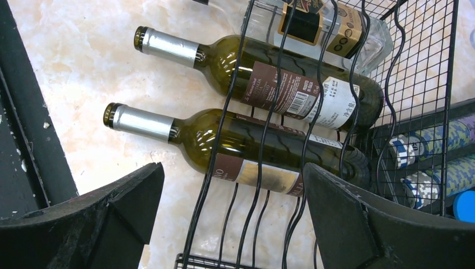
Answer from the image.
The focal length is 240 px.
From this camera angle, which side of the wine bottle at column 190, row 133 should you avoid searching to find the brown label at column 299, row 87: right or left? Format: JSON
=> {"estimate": "left"}
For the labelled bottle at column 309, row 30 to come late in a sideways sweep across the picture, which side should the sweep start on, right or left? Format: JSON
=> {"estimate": "left"}
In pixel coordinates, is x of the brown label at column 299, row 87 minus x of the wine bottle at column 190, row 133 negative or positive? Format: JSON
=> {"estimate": "positive"}
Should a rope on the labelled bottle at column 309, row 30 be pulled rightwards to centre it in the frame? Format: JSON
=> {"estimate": "no"}
